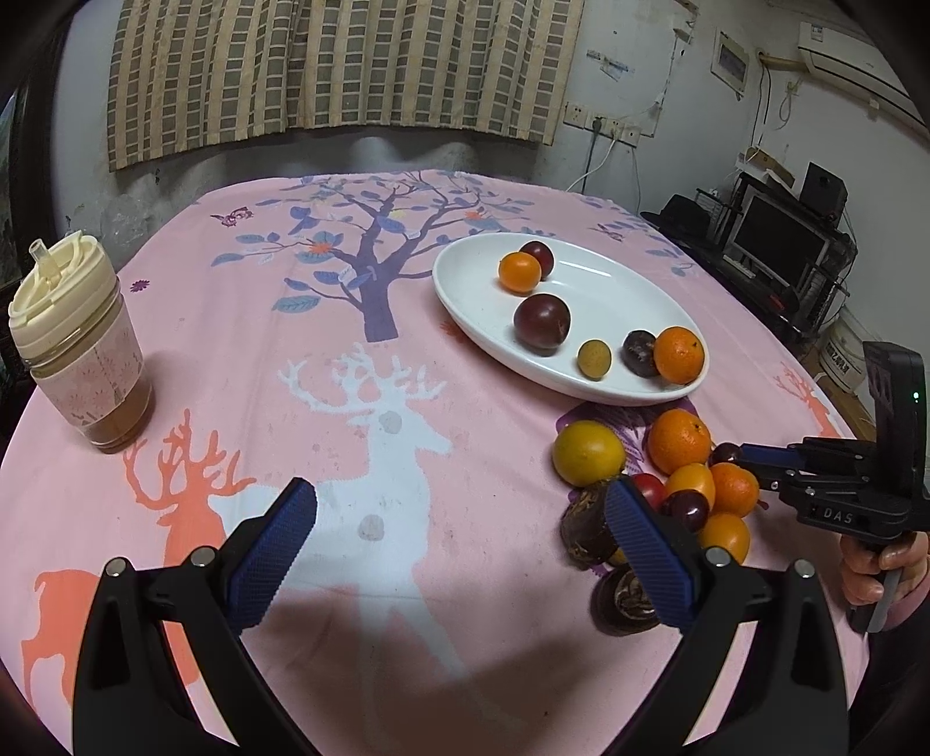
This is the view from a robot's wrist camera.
A hand reaching in from which edge of the photo is more likely to knock the white oval plate seen at x=611, y=300, left or right? Answer: right
As a diptych made by cutting this image in two, which panel omits the part of the white oval plate seen at x=611, y=300, left or right? Answer: left
